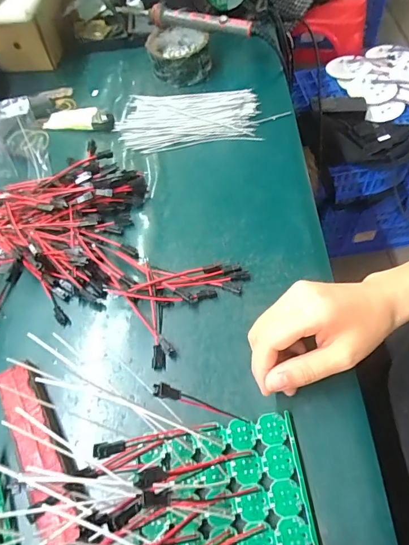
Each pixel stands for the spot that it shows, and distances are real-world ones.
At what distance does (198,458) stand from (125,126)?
1.265ft

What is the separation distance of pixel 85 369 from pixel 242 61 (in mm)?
457

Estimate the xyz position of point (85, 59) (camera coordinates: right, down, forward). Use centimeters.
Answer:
(-18.3, -32.8, 60.1)

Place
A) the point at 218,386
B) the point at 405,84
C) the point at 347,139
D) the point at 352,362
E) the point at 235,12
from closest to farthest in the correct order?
the point at 352,362 → the point at 218,386 → the point at 235,12 → the point at 347,139 → the point at 405,84

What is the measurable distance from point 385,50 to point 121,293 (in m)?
1.120

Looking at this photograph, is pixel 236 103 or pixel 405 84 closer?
pixel 236 103

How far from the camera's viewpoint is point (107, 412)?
0.320 m

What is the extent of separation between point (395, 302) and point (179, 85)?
0.407 metres

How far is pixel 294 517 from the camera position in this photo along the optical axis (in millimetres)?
261

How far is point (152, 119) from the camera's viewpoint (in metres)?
0.490

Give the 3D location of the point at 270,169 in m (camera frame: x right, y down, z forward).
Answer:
(0.075, -0.116, 0.440)

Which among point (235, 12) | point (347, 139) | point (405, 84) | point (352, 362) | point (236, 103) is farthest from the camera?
point (405, 84)

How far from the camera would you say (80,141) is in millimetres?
506

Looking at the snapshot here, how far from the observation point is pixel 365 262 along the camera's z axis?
1.183 m

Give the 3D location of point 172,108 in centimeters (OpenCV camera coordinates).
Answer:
(-4.0, -20.8, 49.4)

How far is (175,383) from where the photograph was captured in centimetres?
32.6

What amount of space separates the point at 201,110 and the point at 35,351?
33.6cm

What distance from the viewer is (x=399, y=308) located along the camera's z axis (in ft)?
0.970

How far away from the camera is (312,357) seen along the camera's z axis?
274 millimetres

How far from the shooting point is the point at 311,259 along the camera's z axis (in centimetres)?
36.9

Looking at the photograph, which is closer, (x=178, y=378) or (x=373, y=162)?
(x=178, y=378)

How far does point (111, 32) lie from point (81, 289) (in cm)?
44.7

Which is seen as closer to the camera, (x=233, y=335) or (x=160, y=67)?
(x=233, y=335)
